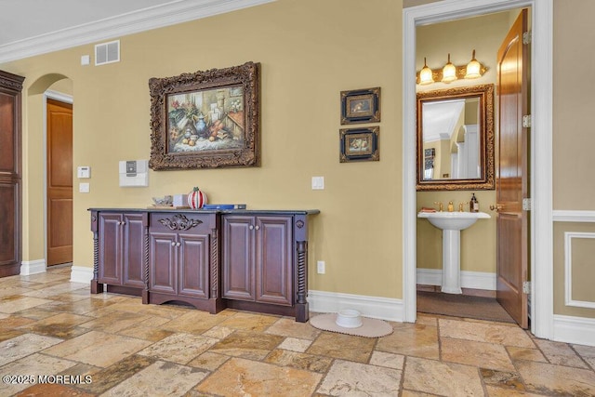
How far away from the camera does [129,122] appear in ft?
13.3

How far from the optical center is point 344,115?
10.3ft

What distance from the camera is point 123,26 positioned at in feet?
13.2

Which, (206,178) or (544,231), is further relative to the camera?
(206,178)

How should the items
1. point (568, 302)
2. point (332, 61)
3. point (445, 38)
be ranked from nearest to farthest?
1. point (568, 302)
2. point (332, 61)
3. point (445, 38)

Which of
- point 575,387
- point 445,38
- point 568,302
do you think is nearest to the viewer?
point 575,387

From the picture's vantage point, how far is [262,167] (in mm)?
3463

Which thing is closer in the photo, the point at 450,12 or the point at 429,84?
the point at 450,12

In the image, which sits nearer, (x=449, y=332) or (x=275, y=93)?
(x=449, y=332)

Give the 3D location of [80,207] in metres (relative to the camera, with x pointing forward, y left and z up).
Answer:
(4.35, 2.63, -0.11)

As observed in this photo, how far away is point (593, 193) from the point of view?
248 centimetres

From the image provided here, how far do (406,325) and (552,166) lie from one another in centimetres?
159

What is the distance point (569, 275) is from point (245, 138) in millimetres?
2820

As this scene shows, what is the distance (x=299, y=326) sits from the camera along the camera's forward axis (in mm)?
2834

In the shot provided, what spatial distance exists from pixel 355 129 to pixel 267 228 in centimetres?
114

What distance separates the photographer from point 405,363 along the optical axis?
2180 mm

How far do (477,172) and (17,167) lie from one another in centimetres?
571

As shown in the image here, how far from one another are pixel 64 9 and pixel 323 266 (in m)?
3.79

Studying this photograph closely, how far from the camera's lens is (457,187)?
4.01 m

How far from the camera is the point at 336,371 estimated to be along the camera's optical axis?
2088 millimetres

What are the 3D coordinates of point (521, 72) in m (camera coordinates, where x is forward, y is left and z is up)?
(2.87, -1.78, 1.01)

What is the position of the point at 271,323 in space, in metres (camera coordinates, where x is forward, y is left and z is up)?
(2.91, 0.21, -1.01)

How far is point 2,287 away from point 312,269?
141 inches
